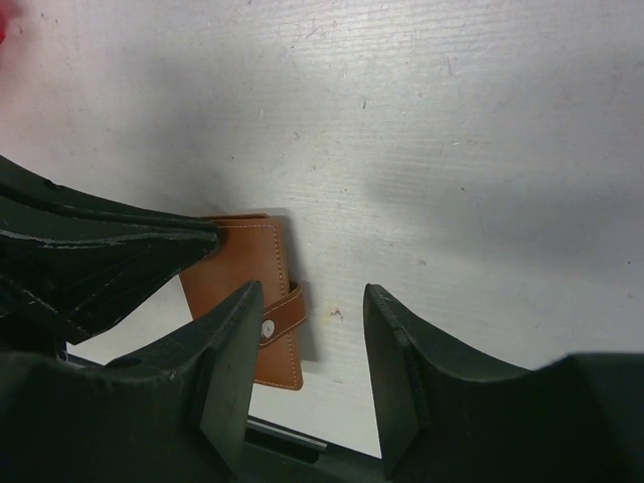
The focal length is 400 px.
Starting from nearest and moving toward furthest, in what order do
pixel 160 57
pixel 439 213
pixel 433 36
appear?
pixel 433 36
pixel 439 213
pixel 160 57

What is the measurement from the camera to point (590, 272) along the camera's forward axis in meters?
0.166

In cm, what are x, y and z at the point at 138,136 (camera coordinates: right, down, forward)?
(-10.9, -6.2, 23.7)

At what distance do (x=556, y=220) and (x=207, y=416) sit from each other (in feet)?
0.511

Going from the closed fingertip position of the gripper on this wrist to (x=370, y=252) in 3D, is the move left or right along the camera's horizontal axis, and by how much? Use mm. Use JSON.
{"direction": "right", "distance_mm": 29}

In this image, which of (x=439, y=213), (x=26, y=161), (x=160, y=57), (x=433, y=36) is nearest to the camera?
(x=433, y=36)

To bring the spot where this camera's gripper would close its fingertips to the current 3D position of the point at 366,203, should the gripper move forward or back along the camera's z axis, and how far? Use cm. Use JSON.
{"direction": "forward", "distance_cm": 4.6}

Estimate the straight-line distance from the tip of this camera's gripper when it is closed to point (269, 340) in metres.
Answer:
0.066

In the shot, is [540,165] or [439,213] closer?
[540,165]

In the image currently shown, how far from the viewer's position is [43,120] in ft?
0.865

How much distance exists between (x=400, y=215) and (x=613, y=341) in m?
0.108

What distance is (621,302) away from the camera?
16.6 cm

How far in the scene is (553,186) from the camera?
16.0 cm

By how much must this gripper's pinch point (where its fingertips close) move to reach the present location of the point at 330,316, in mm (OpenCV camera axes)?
(9, 25, 81)

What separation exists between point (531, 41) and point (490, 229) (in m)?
0.076

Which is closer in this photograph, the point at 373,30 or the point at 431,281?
the point at 373,30

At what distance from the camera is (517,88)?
0.152 metres

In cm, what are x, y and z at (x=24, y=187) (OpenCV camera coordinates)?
(-12.1, -2.1, 16.0)

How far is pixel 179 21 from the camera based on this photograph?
19.8cm

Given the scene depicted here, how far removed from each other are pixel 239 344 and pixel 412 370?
4.8 cm

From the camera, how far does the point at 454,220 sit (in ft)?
0.595

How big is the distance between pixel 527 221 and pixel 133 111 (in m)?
0.219

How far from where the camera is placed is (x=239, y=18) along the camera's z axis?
0.185 metres

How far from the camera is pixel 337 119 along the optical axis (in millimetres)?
185

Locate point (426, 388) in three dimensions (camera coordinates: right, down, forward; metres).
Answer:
(0.018, 0.025, 0.066)

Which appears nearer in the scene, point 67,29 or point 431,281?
point 431,281

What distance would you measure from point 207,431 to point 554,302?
163mm
